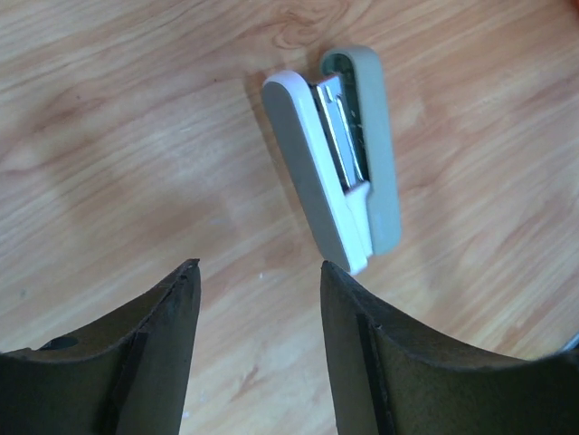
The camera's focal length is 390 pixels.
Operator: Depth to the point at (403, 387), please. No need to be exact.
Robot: It's about 6 centimetres away.
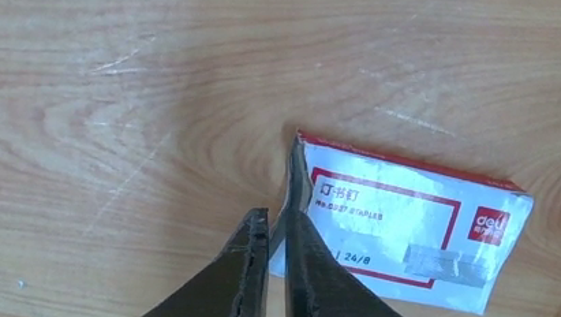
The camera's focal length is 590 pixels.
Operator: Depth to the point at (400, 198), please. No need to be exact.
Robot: It's about 16 centimetres away.
